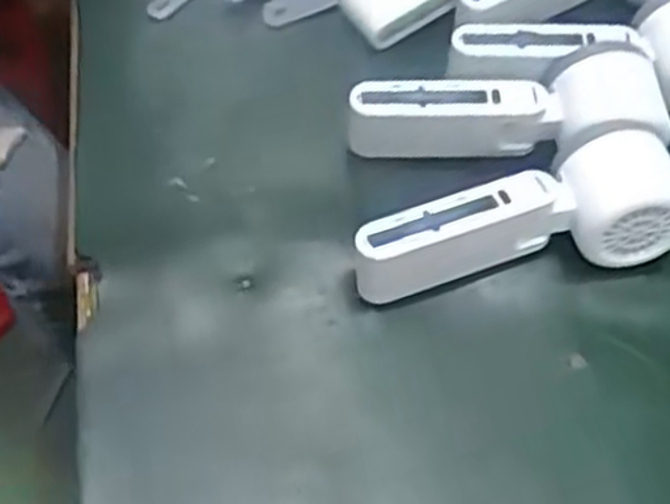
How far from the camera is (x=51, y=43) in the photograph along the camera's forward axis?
3.308 ft

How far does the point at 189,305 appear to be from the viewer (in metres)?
0.44

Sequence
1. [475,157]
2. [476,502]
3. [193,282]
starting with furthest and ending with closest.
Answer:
[475,157] > [193,282] > [476,502]

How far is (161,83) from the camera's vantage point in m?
0.52

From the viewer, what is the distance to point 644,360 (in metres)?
0.45

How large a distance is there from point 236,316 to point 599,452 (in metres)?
0.18

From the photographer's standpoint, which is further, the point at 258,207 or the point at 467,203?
the point at 258,207

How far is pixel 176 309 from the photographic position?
442 millimetres

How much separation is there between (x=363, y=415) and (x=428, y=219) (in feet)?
0.32

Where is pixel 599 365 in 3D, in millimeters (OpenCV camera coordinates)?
(130, 56, 448)

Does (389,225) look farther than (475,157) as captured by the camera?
No

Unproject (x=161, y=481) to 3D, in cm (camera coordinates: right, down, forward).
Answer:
(-7.7, 10.2, 40.3)

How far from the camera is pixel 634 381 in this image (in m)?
0.45

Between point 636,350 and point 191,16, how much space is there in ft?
1.05

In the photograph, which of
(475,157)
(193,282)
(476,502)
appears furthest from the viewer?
(475,157)

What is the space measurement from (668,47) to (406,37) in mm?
150

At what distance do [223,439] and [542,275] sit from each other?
0.18 metres

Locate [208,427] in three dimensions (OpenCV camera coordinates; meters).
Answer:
(-0.058, 0.081, 0.418)

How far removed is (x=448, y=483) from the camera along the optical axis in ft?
1.36

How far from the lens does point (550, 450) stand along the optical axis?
423 millimetres

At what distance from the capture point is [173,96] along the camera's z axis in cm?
50.5

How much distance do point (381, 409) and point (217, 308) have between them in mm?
94

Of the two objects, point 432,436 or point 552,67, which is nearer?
point 432,436
